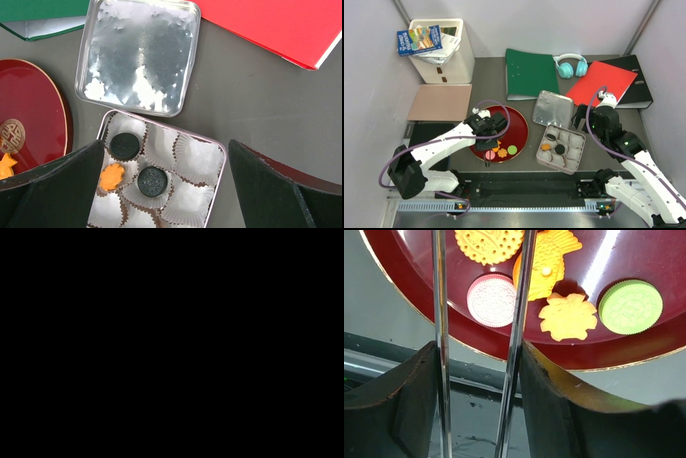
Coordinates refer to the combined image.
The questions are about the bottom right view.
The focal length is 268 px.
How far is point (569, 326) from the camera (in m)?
0.21
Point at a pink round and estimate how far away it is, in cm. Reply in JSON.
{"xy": [491, 299], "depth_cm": 21.3}
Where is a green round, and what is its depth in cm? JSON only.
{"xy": [631, 307], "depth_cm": 20.0}
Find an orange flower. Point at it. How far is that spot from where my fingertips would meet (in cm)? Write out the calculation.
Where the fingertips would meet: at (478, 346), depth ≈ 14.9 cm
Orange flower: at (567, 316), depth ≈ 20.5 cm
Ahead = object depth - fingertip depth = 20.5 - 14.9 = 5.6 cm
Right of the fingertips ≈ 6.9 cm
Down from the fingertips ≈ -1.6 cm
Total distance = √(ahead² + right² + down²) = √(5.6² + 6.9² + (-1.6)²) = 9.0 cm
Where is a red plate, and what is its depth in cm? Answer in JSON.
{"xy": [391, 250], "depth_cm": 20.0}
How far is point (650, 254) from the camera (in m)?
0.19
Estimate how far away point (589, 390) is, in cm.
7.9
